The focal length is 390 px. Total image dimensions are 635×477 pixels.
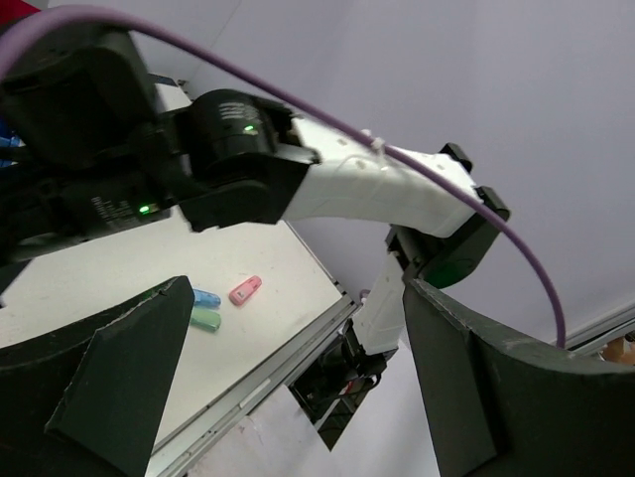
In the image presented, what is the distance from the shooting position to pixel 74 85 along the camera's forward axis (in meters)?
0.171

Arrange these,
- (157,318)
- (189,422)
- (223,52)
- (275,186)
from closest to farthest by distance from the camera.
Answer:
(157,318)
(275,186)
(189,422)
(223,52)

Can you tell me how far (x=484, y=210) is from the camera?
1.045 feet

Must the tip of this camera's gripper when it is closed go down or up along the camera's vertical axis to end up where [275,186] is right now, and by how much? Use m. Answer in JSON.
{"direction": "up", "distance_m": 0.051}

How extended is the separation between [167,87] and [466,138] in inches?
27.42

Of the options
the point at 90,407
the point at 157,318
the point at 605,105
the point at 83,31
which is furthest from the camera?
the point at 605,105

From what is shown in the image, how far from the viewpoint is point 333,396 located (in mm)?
653

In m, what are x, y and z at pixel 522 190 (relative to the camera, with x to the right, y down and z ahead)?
(0.410, -0.100, 0.746)

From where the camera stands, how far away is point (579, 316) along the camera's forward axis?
2.437ft

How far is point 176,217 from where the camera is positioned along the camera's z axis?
67.4 centimetres

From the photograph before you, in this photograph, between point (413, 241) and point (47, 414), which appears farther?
point (413, 241)

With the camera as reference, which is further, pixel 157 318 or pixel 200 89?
pixel 200 89

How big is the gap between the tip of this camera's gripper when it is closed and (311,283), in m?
0.679

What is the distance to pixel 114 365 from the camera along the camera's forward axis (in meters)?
0.094

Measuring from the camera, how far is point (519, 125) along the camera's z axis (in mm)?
726

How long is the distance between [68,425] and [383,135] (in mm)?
838

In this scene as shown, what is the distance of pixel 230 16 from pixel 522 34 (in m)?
0.652

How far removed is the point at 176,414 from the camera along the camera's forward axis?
46.1 cm

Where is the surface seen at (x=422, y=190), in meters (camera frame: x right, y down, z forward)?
(0.089, -0.041, 0.308)

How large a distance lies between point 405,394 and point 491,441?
79.9cm

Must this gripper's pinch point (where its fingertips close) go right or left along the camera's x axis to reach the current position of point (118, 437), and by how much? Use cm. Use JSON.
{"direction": "left", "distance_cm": 4.2}

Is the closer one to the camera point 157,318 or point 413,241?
point 157,318

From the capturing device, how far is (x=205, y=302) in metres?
0.589

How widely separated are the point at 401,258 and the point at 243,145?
0.264 m

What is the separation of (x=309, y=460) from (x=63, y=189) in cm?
49.6

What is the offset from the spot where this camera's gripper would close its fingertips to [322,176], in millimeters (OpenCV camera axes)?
(14, -60, 105)

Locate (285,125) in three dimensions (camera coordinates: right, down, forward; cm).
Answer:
(-1.7, -7.9, 26.3)
